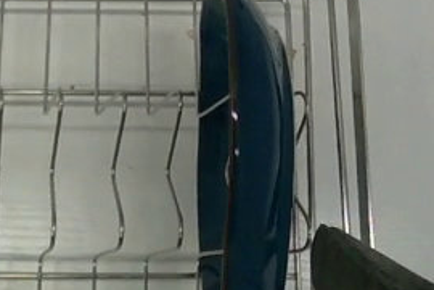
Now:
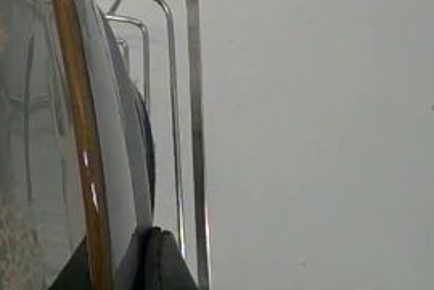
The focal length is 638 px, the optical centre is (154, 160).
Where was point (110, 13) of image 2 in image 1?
out of view
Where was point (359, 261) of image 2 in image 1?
out of view
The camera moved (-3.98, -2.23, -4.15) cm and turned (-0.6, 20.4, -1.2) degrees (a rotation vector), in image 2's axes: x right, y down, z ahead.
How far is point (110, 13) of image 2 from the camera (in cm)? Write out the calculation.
In image 1: out of view, so can't triangulate
Depth ≈ 46.4 cm
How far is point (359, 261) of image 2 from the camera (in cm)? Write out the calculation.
In image 1: out of view, so can't triangulate
Depth ≈ 51.4 cm
